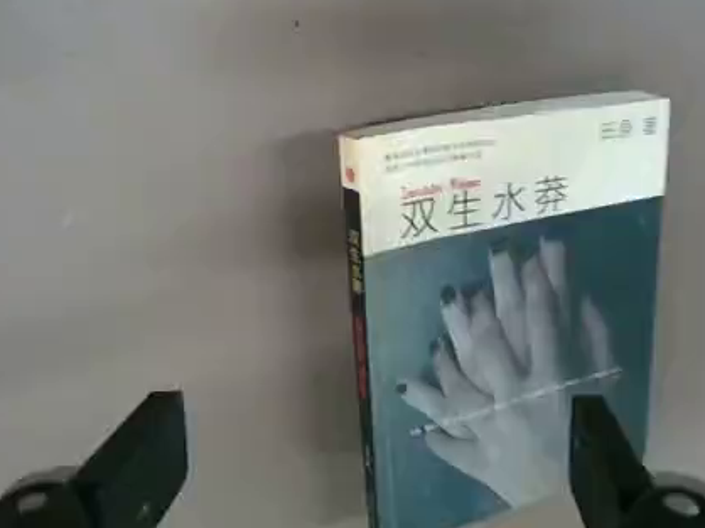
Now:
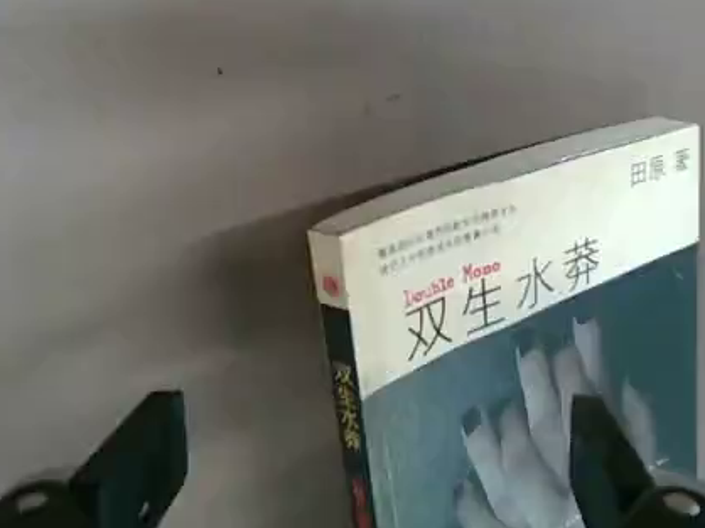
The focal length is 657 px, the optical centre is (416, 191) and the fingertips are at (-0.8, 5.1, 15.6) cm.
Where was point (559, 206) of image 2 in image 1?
[534, 147]
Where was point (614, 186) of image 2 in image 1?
[586, 138]
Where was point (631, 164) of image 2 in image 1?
[602, 123]
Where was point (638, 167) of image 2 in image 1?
[608, 126]
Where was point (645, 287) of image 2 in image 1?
[608, 224]
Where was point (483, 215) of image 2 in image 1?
[468, 143]
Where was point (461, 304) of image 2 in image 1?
[446, 206]
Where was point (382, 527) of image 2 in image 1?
[371, 355]
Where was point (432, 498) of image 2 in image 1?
[413, 344]
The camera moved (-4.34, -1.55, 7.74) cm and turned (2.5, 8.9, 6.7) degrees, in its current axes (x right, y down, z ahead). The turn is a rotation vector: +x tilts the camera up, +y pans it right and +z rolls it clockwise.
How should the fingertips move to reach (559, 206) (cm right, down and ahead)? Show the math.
In image 1: (534, 147)
Lens distortion: small
Without the rotation = (534, 147) rotated by (-2.5, -8.9, -6.7) degrees = (427, 169)
Shift in x = 427 − 559 = -132 px
Pixels from centre = 427 − 416 = 11 px
Depth = (focal length × move right − pixels from centre × move ahead) ÷ shift = (657 × (-4.34) − 11 × 7.74) ÷ (-132) = (-2851.38 − 85.14) ÷ (-132) = -2936.52 ÷ (-132) = 22.2 cm
Right of the camera = (x − centre x) × depth ÷ focal length = (559 − 416) × 22.2 ÷ 657 = 4.8 cm
Down from the camera = (y − centre y) × depth ÷ focal length = (206 − 191) × 22.2 ÷ 657 = 0.5 cm
Offset = (right, down, depth) − fingertips = (4.8, 0.5, 22.2) − (-0.8, 5.1, 15.6) = (5.6, -4.6, 6.6) cm
If I closed now, would that point be between the fingertips? no
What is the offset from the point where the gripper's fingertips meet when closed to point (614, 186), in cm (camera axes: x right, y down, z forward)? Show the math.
In image 1: (586, 138)
Lens distortion: small
Without the rotation = (586, 138) rotated by (-2.5, -8.9, -6.7) degrees = (475, 155)
Shift in x = 475 − 614 = -139 px
Pixels from centre = 475 − 416 = 59 px
Depth = (focal length × move right − pixels from centre × move ahead) ÷ shift = (657 × (-4.34) − 59 × 7.74) ÷ (-139) = (-2851.38 − 456.66) ÷ (-139) = -3308.04 ÷ (-139) = 23.8 cm
Right of the camera = (x − centre x) × depth ÷ focal length = (614 − 416) × 23.8 ÷ 657 = 7.2 cm
Down from the camera = (y − centre y) × depth ÷ focal length = (186 − 191) × 23.8 ÷ 657 = -0.2 cm
Offset = (right, down, depth) − fingertips = (7.2, -0.2, 23.8) − (-0.8, 5.1, 15.6) = (8.0, -5.3, 8.2) cm
If I closed now, would that point be between the fingertips? no
